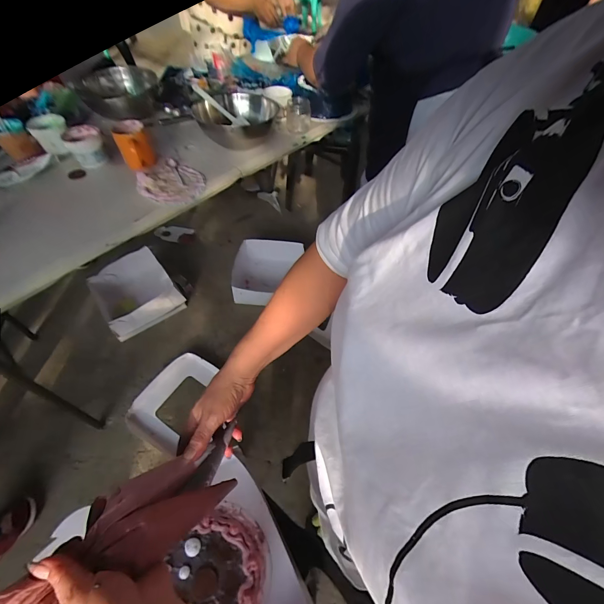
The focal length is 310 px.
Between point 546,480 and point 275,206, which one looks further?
point 275,206

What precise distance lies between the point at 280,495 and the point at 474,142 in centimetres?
114.2

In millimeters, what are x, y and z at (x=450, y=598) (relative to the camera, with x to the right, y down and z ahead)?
(68, 136, 145)

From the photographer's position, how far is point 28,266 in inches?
29.17

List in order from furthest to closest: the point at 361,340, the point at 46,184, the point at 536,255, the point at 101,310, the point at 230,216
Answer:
the point at 230,216, the point at 101,310, the point at 46,184, the point at 361,340, the point at 536,255

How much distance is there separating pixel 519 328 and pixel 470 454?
6.7cm

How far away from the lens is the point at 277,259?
63.54 inches

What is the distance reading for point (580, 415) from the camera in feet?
0.421

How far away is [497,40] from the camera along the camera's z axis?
782mm

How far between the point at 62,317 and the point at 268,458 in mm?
1067

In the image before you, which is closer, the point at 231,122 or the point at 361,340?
the point at 361,340

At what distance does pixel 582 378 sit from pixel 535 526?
64 millimetres

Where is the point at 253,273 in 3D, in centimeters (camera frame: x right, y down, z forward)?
(-25.3, -15.1, 164.5)

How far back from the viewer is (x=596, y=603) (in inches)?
4.27

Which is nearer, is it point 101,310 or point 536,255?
point 536,255

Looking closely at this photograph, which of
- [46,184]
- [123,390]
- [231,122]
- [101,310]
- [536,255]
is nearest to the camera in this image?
[536,255]

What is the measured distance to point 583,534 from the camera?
117 millimetres

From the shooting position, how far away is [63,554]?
0.875 feet

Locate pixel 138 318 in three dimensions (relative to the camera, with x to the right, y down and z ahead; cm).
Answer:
(-67.3, 7.0, 129.3)

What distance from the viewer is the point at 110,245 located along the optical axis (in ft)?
2.241

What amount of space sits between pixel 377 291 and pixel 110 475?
1.250 m

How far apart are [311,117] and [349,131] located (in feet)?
2.210

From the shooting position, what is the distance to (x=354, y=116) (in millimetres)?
1134
